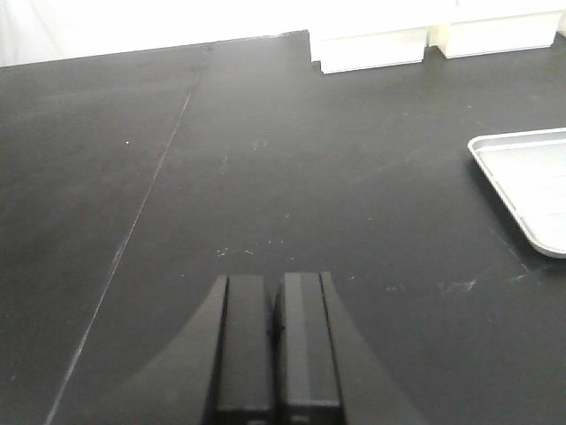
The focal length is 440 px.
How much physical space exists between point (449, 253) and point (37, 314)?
0.939 feet

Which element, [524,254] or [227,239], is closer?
[524,254]

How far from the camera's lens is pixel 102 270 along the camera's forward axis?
33.1cm

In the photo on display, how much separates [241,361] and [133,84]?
0.63m

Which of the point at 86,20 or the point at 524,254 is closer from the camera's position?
the point at 524,254

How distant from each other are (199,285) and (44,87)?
0.54 m

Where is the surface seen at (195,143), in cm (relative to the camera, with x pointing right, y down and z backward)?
(-8.5, -5.5, -47.2)

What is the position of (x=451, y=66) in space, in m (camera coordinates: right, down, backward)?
(0.217, -0.157, -0.537)

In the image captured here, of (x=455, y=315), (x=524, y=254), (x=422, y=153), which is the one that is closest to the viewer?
(x=455, y=315)

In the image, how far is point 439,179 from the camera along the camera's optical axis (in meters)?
0.36

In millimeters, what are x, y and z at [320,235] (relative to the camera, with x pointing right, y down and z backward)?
(35, 31, -330)

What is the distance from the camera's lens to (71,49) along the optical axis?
77.2 centimetres

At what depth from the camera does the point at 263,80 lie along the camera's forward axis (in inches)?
23.16

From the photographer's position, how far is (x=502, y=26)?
1.721ft

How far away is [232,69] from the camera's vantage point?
63.5 centimetres

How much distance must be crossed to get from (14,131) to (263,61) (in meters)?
0.35

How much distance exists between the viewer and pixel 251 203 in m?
0.37

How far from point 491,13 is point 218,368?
0.56 metres

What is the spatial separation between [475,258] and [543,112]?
0.726 ft

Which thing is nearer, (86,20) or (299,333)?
(299,333)

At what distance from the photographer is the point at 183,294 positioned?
30.1 cm

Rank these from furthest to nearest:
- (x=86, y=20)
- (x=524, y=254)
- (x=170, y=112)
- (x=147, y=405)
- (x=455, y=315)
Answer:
1. (x=86, y=20)
2. (x=170, y=112)
3. (x=524, y=254)
4. (x=455, y=315)
5. (x=147, y=405)

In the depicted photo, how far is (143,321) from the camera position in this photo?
0.939 ft
